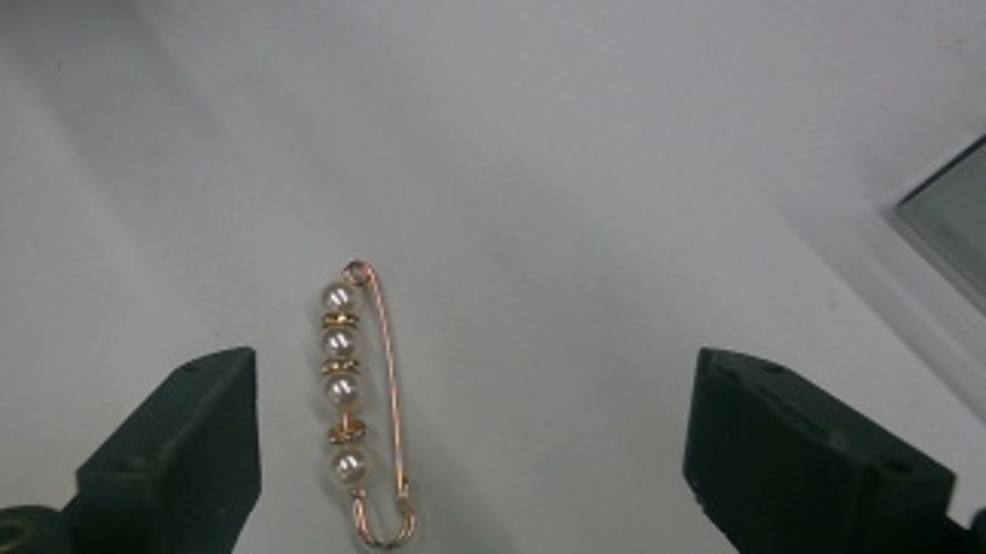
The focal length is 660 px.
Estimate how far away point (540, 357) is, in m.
0.18
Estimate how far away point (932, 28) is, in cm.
21.3
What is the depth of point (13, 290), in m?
0.18
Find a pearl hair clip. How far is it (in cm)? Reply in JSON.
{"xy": [345, 293], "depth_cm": 18.2}
